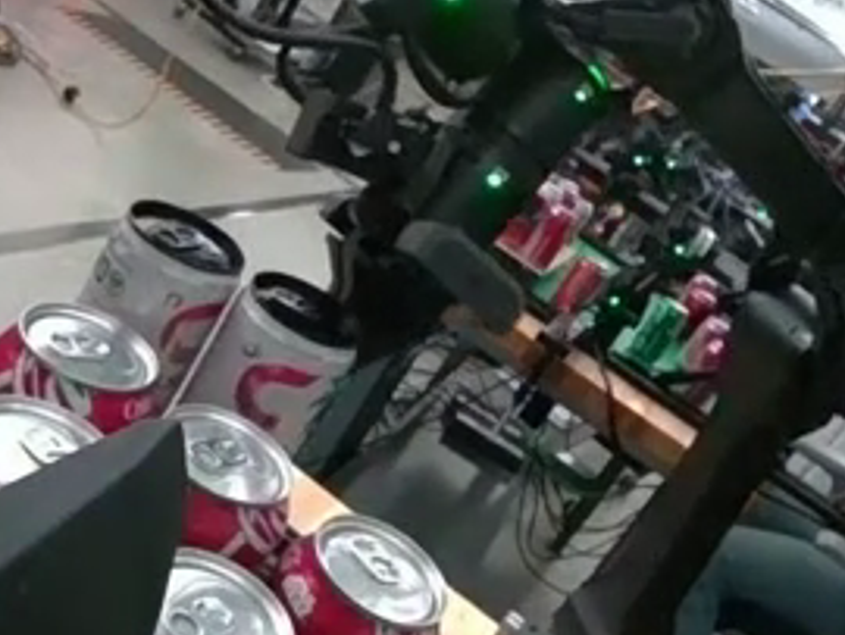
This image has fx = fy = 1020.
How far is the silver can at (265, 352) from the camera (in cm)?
43.2
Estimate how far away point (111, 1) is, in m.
5.24
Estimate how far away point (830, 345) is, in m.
0.60
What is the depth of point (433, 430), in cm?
293.9
